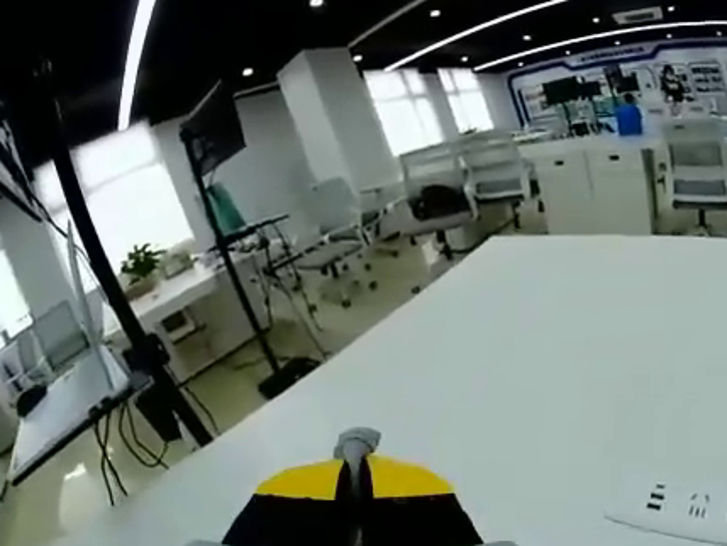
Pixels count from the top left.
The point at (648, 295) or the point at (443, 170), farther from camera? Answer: Farther: the point at (443, 170)
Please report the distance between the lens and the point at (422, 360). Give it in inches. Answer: 18.9 inches.
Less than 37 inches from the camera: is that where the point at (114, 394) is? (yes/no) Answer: yes
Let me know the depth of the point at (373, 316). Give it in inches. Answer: Maybe 99.0 inches.
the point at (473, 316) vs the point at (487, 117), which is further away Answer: The point at (487, 117) sits farther back.
